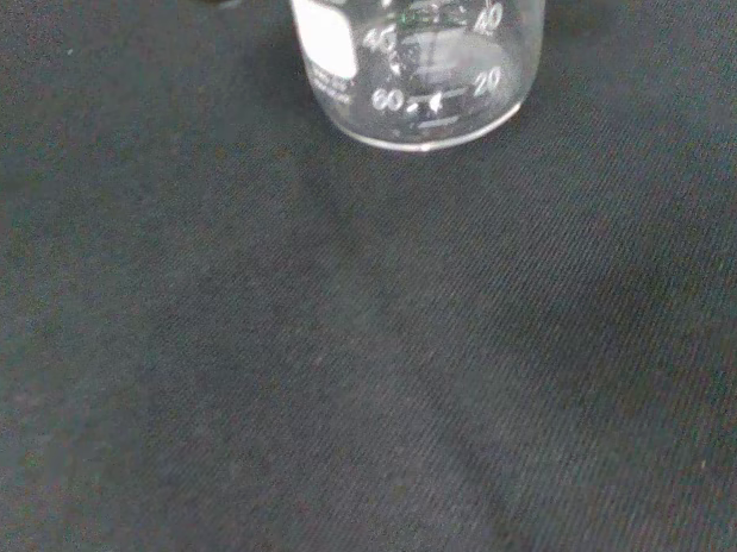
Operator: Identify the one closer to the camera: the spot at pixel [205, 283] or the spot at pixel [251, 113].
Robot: The spot at pixel [205, 283].
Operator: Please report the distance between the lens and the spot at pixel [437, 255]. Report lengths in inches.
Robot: About 5.2 in from the camera.
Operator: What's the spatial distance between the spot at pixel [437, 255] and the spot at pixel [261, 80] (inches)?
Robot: I get 2.8 in.
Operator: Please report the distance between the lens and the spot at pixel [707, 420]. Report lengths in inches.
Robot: I'd estimate 4.2 in.
